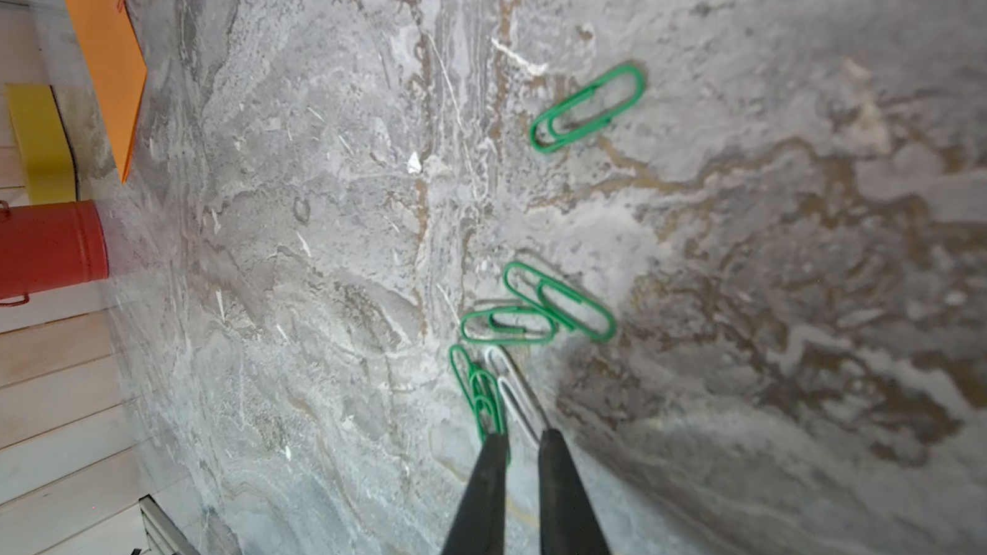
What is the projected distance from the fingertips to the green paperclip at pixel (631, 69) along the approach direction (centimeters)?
approximately 2.1 cm
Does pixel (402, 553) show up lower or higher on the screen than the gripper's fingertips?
lower
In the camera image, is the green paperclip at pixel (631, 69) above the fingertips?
yes
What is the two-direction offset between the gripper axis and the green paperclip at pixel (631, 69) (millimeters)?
right by 19 mm, up by 76 mm
